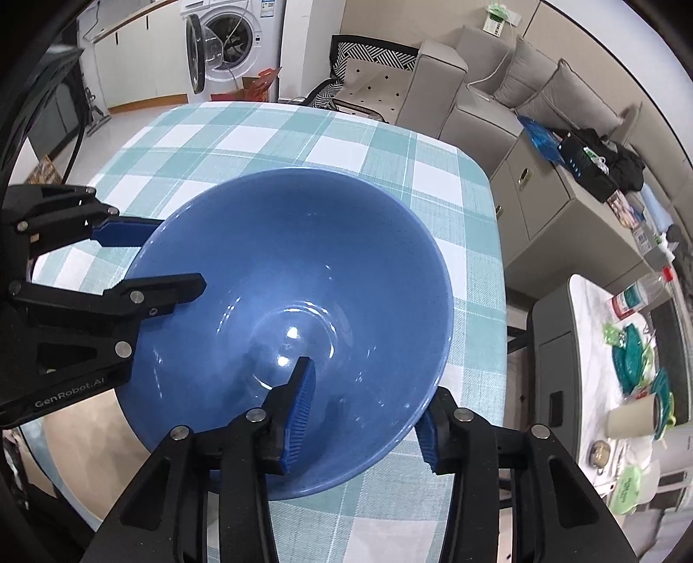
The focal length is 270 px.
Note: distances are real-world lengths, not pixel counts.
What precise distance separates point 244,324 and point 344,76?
5.928 ft

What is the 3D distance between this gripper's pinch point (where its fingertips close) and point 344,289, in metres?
0.056

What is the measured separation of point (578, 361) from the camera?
37.0cm

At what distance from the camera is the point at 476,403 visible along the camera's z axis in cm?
21.7

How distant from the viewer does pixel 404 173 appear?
334mm

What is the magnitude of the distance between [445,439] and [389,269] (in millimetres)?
91

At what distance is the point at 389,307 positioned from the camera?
5.48 inches

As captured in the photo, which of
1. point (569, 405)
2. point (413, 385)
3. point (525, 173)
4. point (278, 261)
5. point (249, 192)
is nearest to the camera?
point (413, 385)

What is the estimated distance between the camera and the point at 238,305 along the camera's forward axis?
0.165 metres

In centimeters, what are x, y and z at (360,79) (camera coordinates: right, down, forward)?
(0.5, -141.3, 126.0)

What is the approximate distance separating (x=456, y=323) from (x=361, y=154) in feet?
0.865

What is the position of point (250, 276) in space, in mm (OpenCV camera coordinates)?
(-73, -16, 167)

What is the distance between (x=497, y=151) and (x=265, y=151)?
954 mm

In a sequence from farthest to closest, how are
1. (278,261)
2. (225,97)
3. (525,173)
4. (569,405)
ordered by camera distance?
(225,97), (525,173), (569,405), (278,261)

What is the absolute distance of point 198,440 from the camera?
6.4cm

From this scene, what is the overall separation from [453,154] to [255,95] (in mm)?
1038

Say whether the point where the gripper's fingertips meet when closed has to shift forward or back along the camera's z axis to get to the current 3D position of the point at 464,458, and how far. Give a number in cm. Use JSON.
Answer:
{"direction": "back", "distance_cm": 7.1}

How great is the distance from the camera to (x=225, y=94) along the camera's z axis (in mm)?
756

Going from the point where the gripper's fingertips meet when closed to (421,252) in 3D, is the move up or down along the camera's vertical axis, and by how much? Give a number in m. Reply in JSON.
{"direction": "up", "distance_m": 0.059}

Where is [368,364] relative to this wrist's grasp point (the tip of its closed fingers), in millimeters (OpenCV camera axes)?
(4, -3, 10)

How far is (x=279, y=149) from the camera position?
317 mm

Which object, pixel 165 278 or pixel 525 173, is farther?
pixel 525 173

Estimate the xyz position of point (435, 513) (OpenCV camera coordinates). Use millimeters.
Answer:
(66, 184, 168)

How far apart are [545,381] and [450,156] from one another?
1.609 ft

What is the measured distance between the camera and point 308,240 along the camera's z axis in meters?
0.162

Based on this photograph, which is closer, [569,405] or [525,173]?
[569,405]

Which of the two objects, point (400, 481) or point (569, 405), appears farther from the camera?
point (569, 405)
